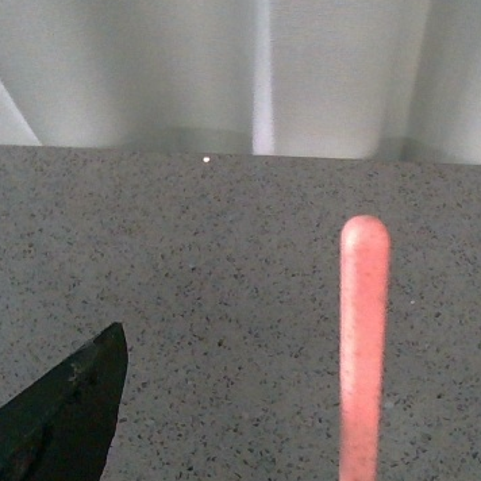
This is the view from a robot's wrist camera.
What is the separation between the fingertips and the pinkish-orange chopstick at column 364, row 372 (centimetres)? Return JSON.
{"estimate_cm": 1}
